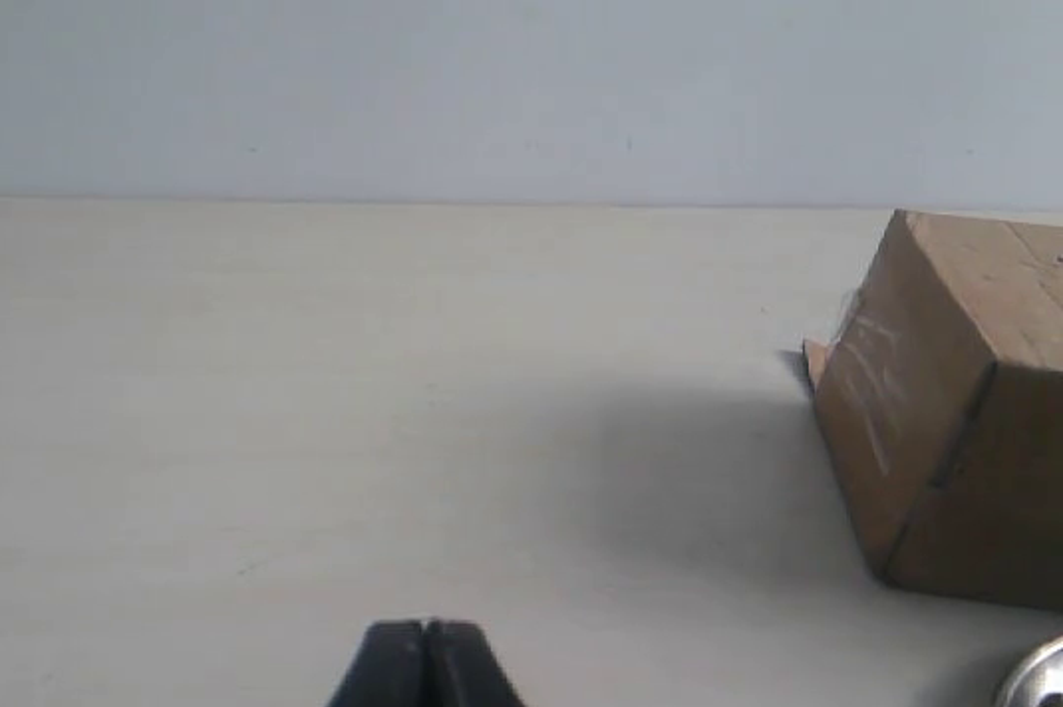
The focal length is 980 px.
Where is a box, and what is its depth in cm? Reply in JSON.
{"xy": [936, 382], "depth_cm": 35.1}
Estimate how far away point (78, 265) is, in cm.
55.9
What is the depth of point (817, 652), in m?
0.349
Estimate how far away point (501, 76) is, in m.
0.614
